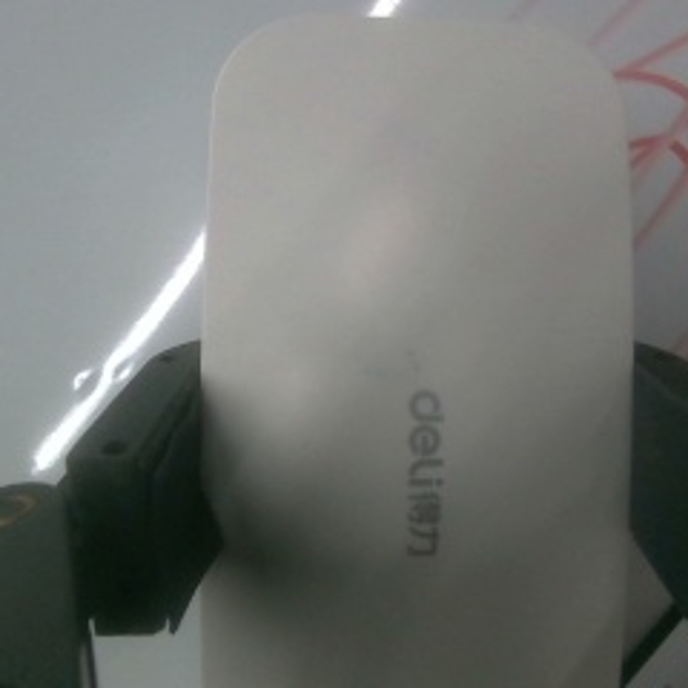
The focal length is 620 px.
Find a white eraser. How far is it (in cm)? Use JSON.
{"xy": [419, 325], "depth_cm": 7.7}
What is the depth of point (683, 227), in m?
0.12
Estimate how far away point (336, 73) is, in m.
0.08
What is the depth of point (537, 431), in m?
0.08
